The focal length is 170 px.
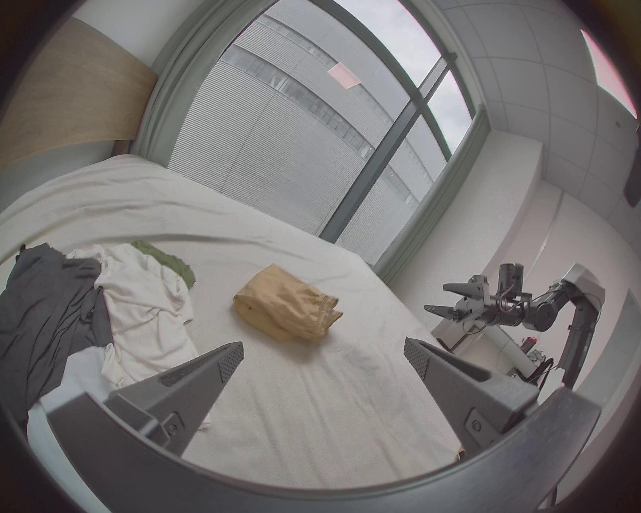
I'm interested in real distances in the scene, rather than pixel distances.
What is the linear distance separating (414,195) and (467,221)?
2.292 feet

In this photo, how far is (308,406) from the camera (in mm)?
252

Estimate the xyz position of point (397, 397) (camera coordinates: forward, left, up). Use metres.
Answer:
(0.358, -0.207, -0.378)

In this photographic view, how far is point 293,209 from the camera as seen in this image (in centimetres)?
134.3

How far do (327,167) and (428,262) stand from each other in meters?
1.50

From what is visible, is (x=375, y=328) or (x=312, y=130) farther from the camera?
(x=312, y=130)

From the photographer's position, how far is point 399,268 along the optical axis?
6.290ft

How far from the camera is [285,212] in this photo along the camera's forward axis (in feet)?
4.34

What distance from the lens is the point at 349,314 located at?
61.7 centimetres

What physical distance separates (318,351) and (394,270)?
1.76m

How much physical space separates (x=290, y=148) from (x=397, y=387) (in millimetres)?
1392

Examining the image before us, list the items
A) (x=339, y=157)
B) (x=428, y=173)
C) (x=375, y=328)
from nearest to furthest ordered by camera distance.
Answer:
(x=375, y=328), (x=339, y=157), (x=428, y=173)

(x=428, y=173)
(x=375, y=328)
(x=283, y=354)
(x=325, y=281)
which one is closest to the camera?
(x=283, y=354)

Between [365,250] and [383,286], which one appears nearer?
[383,286]

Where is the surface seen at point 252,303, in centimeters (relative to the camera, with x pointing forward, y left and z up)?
(34.6, 14.4, -9.8)

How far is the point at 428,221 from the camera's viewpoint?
173.9 centimetres

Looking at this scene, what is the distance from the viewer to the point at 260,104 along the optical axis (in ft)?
2.76

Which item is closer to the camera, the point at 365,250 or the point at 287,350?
the point at 287,350

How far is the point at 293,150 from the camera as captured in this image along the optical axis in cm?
109.8

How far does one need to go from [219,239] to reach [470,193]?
7.994ft

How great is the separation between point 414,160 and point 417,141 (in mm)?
188

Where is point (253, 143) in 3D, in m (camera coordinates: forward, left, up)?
(0.966, 0.434, 0.743)

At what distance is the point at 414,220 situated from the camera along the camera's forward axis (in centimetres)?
167.8
